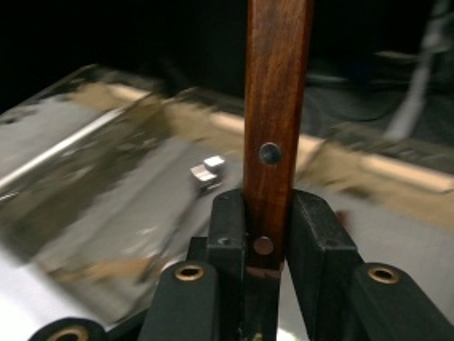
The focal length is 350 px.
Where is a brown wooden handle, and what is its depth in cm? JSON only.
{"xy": [280, 18], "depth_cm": 7.2}
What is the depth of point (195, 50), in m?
1.419
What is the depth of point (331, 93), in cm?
170.8
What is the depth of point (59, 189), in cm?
36.7
